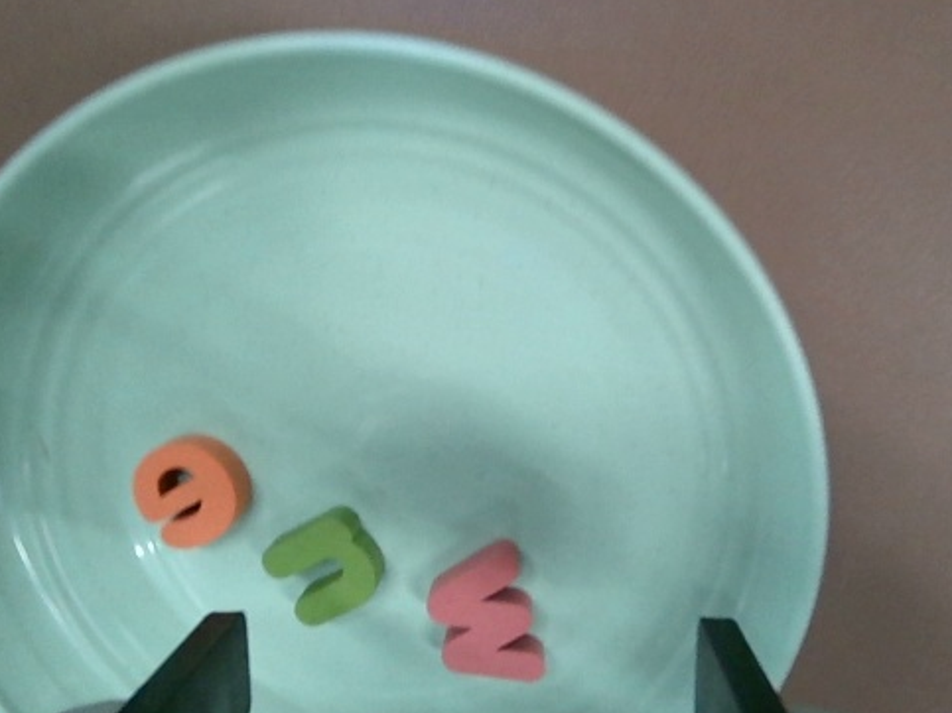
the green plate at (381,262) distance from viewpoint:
171 millimeters.
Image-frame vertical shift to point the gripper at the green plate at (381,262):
Up.
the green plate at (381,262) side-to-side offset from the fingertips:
Left by 22 millimeters.
